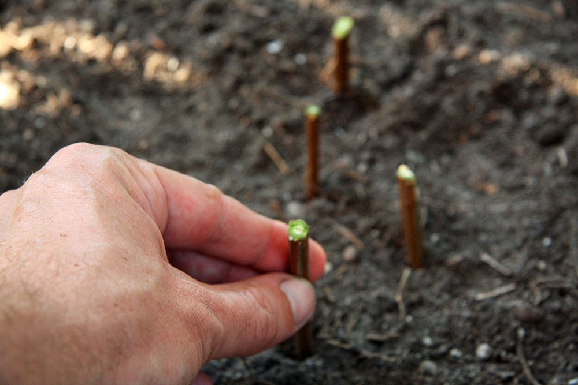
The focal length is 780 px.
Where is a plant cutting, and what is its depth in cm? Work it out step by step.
Location: (300, 272)
Edges: (297, 219), (303, 357)
Span in pixels = √((303 - 297)² + (357 - 219)²) = 138 px
Physical span ≈ 6.3 cm
Depth = focal length · physical span / span in pixels = 780 · 6.3 / 138 = 35.6 cm
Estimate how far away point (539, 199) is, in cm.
44.6
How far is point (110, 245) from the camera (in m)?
0.29
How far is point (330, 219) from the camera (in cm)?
45.0
